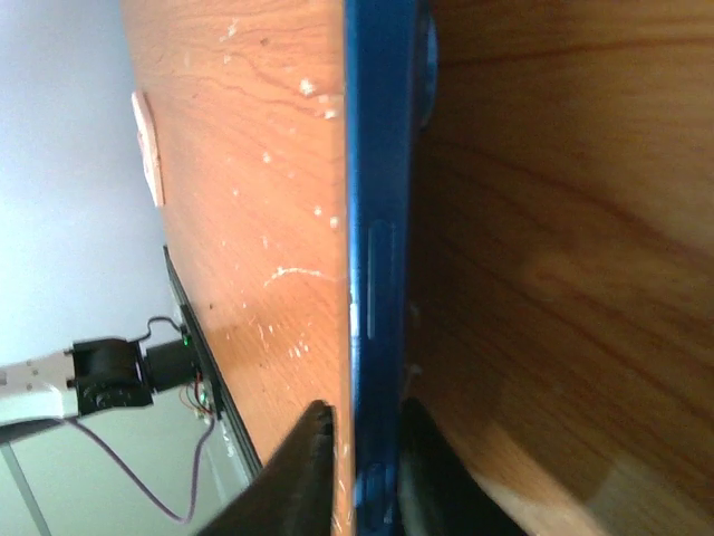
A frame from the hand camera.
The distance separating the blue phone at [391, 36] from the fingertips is 0.07 m.
